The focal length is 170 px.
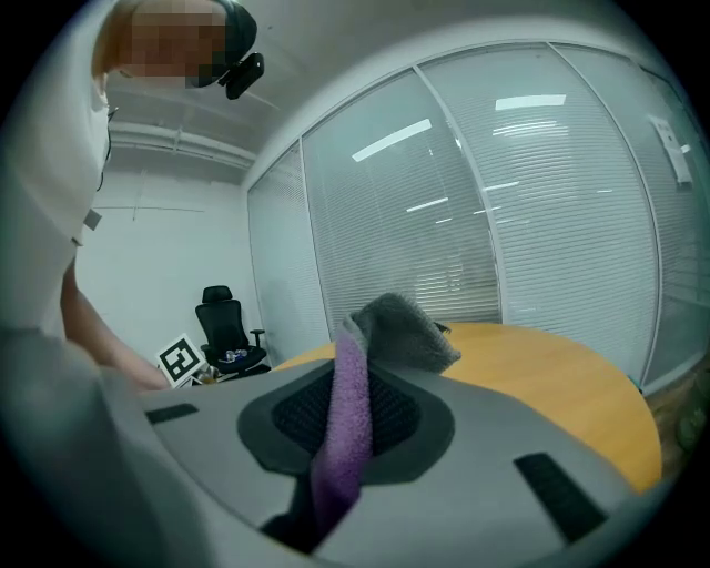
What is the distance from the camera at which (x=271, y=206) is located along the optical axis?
1.44m

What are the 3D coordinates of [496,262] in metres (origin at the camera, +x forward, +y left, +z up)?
(0.598, -0.630, 0.069)

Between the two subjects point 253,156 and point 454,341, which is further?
point 253,156

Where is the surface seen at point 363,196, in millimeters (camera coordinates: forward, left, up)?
(943, -61, 490)

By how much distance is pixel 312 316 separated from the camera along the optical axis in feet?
4.16

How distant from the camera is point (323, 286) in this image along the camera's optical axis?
46.60 inches

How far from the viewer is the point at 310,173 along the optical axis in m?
1.15

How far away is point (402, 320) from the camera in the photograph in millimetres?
111

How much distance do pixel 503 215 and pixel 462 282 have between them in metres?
0.36

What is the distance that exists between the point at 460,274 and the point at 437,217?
0.964 ft

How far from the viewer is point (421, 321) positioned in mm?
108

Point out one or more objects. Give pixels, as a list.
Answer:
- cloth (344, 434)

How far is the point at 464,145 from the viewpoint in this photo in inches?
23.14

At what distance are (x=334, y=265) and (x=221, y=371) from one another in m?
1.30

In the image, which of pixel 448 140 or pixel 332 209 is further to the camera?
pixel 332 209

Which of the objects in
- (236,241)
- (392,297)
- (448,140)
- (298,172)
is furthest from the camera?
(236,241)

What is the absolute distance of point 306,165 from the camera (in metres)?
1.16

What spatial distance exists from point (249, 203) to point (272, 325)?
1459 millimetres
